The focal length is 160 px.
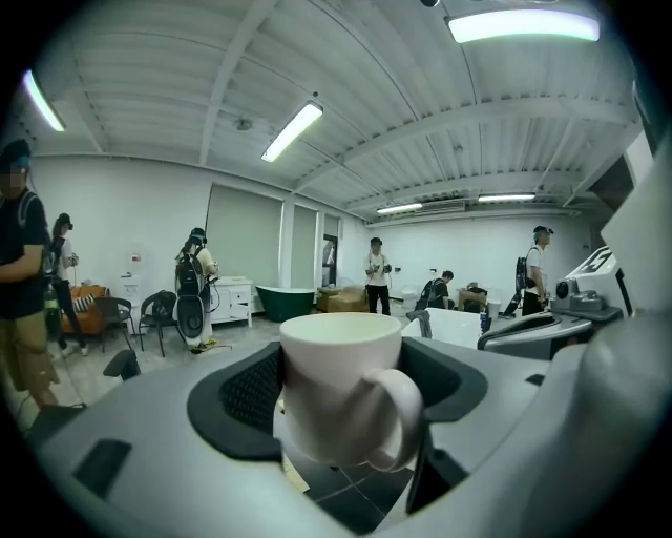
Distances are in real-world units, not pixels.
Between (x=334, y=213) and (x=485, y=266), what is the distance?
4384mm

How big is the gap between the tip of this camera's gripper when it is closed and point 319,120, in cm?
236.7

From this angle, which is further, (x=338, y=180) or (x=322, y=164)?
(x=338, y=180)

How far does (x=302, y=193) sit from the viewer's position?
134.91 inches

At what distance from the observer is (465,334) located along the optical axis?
4.561ft

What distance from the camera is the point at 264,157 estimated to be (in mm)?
1833

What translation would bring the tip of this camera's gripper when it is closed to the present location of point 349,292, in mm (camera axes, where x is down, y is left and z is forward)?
(506, -233, 3243)

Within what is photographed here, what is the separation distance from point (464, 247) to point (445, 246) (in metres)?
0.517

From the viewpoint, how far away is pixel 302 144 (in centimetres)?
202.8

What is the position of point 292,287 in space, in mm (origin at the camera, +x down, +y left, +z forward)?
(501, 1087, 3701)

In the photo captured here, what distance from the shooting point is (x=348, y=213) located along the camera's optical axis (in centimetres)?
495.3

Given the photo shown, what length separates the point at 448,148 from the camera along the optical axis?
173.6cm

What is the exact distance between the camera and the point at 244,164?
239.0 centimetres

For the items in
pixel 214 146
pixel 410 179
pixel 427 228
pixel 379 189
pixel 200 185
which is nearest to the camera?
pixel 214 146

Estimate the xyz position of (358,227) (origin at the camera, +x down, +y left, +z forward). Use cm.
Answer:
(-134.6, -71.4, 534.6)

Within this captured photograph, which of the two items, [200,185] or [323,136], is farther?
[200,185]

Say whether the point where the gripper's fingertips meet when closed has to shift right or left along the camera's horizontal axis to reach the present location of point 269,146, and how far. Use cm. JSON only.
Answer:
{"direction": "left", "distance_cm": 87.3}

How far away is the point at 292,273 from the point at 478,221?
4962mm

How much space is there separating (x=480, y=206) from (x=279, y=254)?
5.187m

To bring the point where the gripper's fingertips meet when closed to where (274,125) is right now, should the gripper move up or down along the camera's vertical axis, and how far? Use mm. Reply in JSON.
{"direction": "up", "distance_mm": 1890}

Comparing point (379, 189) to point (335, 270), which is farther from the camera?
point (335, 270)

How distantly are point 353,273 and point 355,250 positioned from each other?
0.780 meters

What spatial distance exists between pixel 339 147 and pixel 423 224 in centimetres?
344.1

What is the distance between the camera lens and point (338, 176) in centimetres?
296.7

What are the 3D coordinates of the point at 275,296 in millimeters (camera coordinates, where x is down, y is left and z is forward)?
(536, 1097, 2670)

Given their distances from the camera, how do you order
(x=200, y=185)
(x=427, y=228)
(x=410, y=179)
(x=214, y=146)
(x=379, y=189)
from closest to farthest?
(x=214, y=146) < (x=200, y=185) < (x=410, y=179) < (x=379, y=189) < (x=427, y=228)

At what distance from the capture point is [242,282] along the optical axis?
2.376 metres
